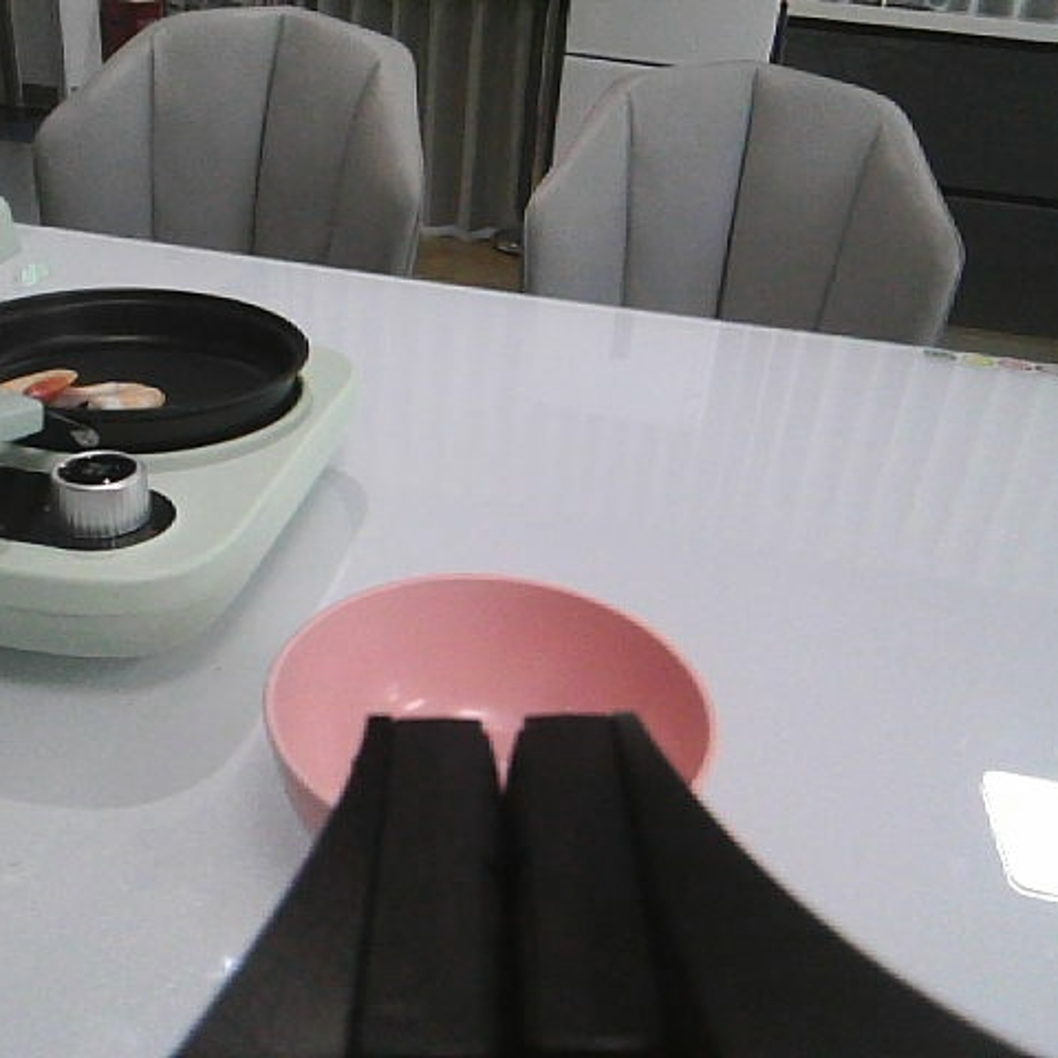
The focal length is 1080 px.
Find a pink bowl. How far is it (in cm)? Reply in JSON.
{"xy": [497, 651], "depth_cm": 38.9}
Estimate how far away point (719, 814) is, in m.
0.375
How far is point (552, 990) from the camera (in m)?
0.075
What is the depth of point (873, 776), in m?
0.399
